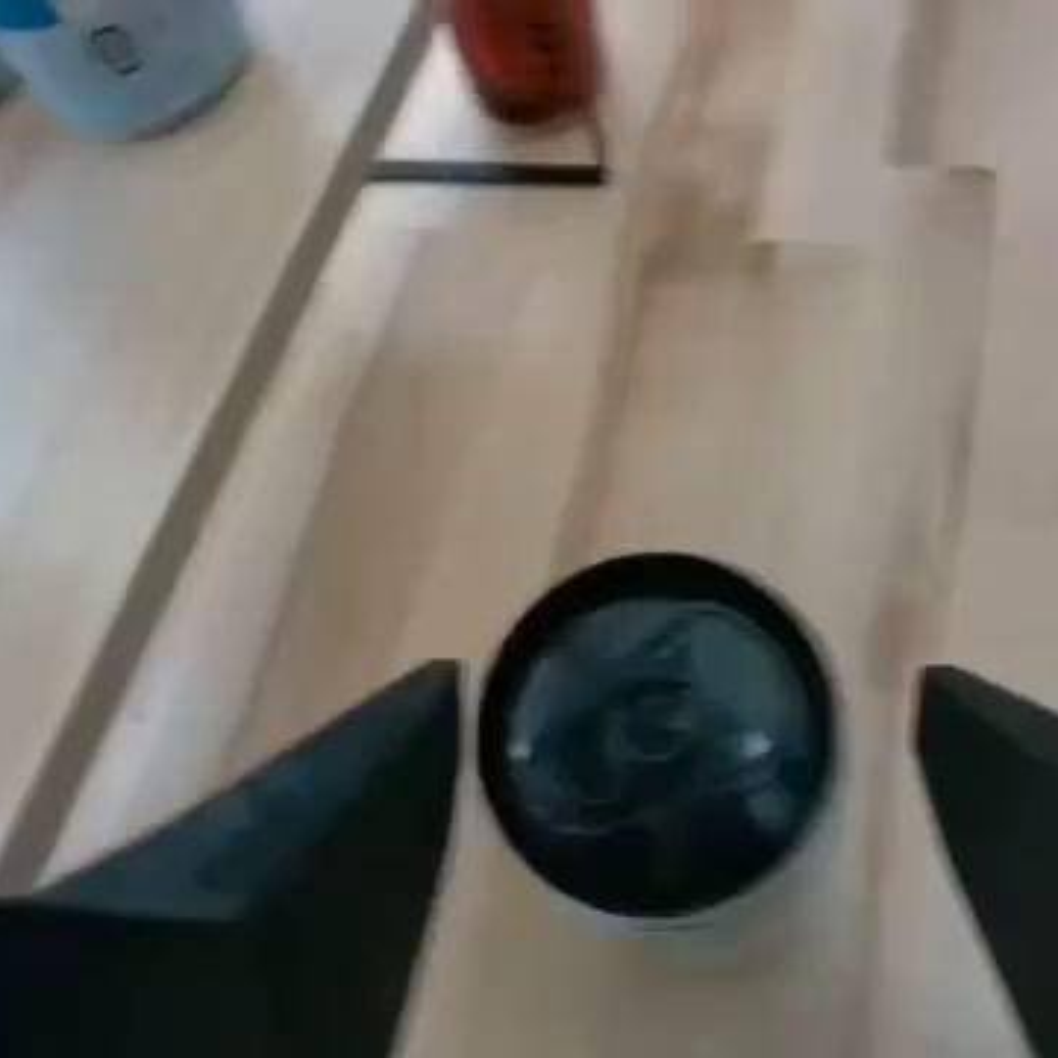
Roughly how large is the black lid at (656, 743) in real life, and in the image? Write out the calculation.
Actual size ≈ 5.3 cm
Edges: (656, 556), (656, 918)
Apparent size = 918 - 556 = 362 px
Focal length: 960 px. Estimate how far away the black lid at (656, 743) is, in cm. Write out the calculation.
Depth = focal length × actual size / apparent size = 960 × 5.3 / 362 = 14.1 cm
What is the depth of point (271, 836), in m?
0.065
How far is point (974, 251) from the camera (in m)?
0.354
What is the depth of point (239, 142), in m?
0.233
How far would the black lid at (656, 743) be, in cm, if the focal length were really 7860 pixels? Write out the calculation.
Depth = focal length × actual size / apparent size = 7860 × 5.3 / 362 = 115.1 cm
